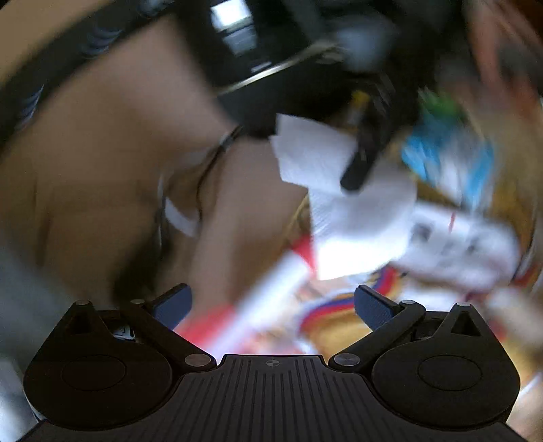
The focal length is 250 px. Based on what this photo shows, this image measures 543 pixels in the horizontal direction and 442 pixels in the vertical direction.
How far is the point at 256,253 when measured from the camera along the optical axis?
0.895 feet

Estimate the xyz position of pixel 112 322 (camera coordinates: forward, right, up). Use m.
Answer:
(0.077, -0.060, -0.037)

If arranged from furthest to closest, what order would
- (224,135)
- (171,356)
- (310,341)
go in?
(224,135)
(310,341)
(171,356)

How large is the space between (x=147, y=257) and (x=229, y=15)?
33.4cm

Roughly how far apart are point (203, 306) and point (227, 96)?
0.23m

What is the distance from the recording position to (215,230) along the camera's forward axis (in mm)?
334

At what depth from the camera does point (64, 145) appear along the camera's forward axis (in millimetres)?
254

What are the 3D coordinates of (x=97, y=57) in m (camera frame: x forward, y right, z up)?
(0.251, -0.262, 0.250)

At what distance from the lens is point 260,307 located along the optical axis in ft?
0.75

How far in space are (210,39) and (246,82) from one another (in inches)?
2.72

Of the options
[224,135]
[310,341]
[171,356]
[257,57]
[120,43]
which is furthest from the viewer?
[224,135]

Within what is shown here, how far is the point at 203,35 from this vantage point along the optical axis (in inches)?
8.57

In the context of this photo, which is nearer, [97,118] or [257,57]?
[257,57]

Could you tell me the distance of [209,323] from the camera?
0.24 metres

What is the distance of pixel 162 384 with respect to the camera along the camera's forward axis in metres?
0.05

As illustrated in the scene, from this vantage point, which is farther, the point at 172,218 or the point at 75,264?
the point at 172,218

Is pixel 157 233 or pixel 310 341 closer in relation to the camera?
pixel 310 341

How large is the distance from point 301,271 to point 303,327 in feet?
0.18

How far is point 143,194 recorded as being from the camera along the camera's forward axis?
0.36m

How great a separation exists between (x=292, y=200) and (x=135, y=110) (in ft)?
0.93

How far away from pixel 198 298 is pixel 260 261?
0.280 feet

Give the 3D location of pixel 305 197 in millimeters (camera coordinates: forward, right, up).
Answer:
(286, 39, 31)

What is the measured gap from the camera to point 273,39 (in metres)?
0.23
